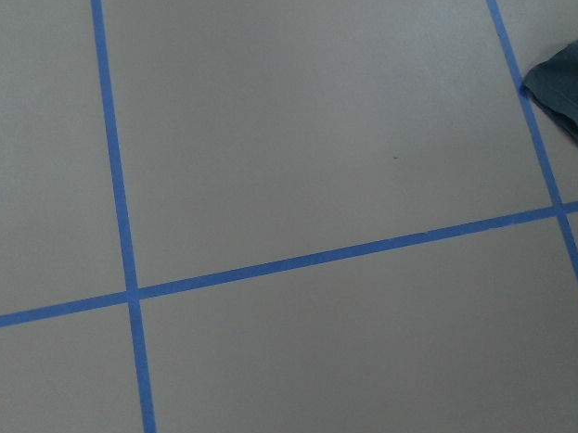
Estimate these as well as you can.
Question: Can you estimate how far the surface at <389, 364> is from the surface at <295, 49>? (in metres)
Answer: approx. 0.311 m

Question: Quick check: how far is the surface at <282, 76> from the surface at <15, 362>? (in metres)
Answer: approx. 0.349 m

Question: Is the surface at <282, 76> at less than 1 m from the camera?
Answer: yes

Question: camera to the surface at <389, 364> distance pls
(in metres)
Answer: approx. 0.376 m

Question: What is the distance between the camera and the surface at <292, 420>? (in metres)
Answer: approx. 0.363 m

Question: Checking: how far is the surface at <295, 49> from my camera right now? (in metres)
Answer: approx. 0.430 m

